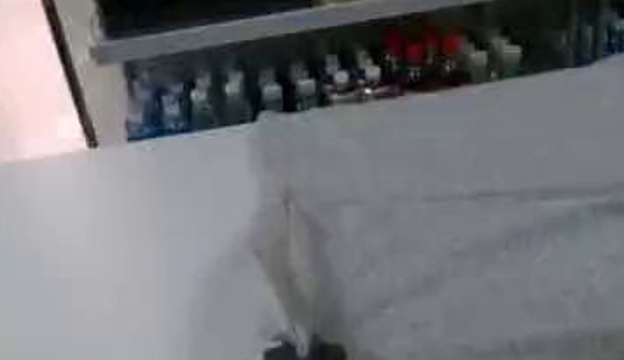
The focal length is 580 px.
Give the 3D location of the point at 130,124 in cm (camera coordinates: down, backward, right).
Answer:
(-11.6, -119.4, -38.5)

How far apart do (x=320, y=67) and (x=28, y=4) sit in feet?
3.264

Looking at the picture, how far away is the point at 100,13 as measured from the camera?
107.6 centimetres

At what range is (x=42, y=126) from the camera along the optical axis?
1.828m

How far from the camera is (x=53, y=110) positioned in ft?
5.932

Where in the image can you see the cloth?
[530, 236]

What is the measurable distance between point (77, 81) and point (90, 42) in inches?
2.94

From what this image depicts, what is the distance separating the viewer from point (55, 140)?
1.859m

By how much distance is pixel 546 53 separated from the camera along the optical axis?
1241 mm

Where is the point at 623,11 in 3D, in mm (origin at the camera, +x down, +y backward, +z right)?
(-343, -1248, 633)

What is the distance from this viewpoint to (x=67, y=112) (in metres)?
1.819

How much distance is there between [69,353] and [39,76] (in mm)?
1740

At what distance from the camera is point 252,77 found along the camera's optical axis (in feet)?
3.949

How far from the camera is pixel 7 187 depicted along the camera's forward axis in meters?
0.385
